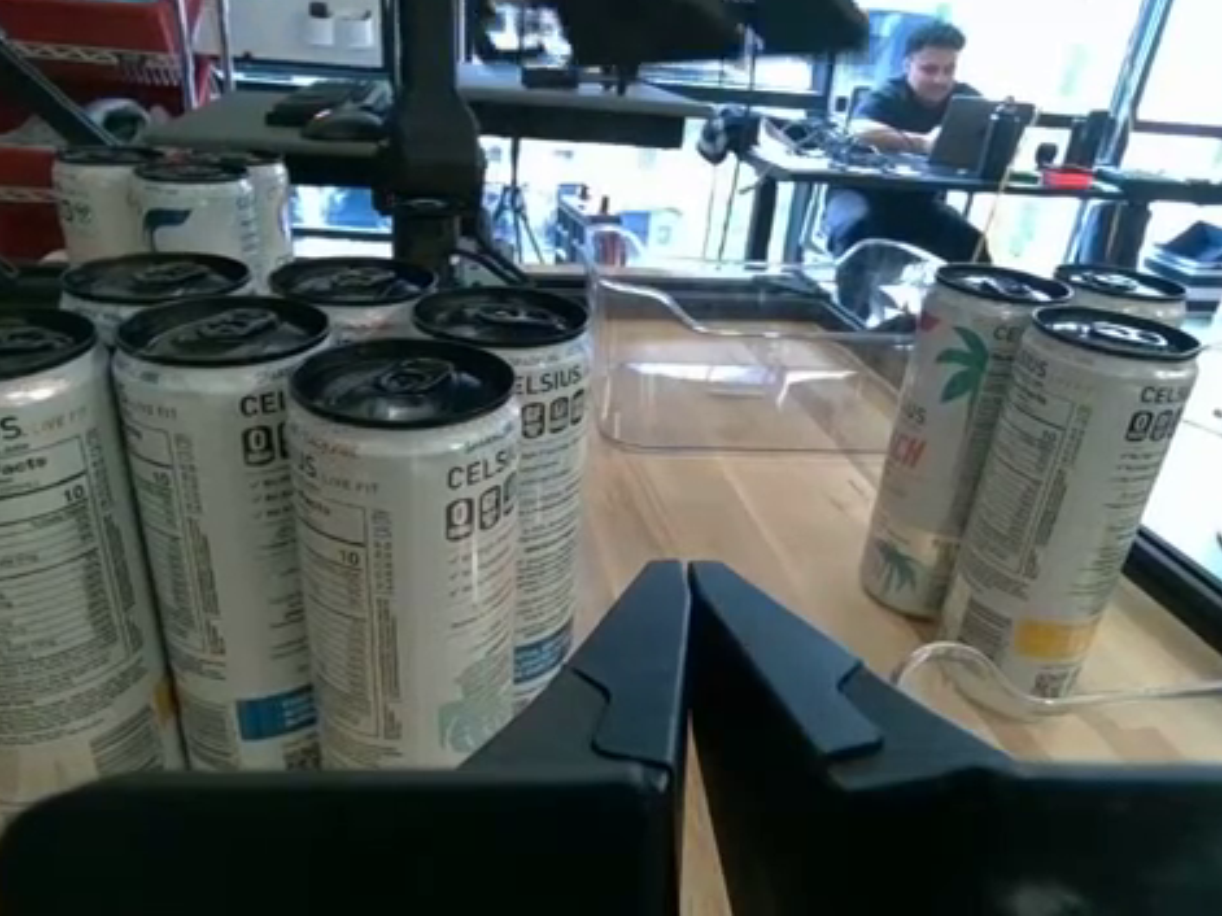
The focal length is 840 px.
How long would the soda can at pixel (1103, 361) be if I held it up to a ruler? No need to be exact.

138 mm

